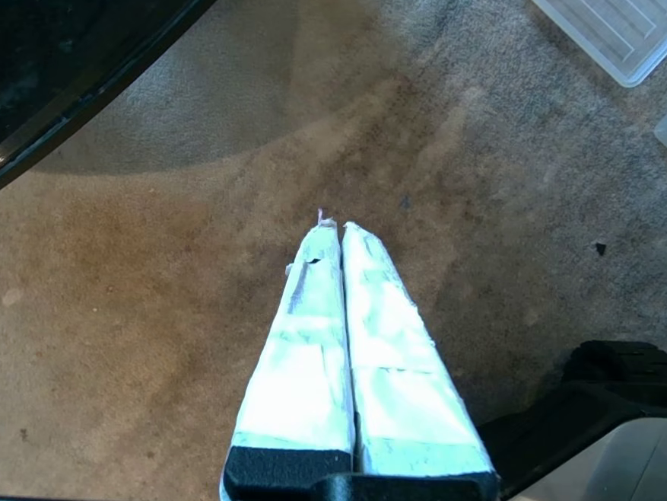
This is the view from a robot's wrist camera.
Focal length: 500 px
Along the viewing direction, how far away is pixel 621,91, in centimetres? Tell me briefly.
The camera sees pixel 621,91 at a depth of 59.7 centimetres.
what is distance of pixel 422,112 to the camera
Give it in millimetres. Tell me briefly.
Pixel 422,112 has a depth from the camera of 585 millimetres.
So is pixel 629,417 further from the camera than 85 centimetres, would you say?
No.
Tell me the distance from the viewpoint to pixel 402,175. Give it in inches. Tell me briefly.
Measured from the camera, pixel 402,175 is 23.2 inches away.
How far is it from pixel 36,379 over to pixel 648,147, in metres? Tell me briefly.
As the crow flies, pixel 36,379 to pixel 648,147 is 0.786 metres.
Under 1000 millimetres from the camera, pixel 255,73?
Yes.
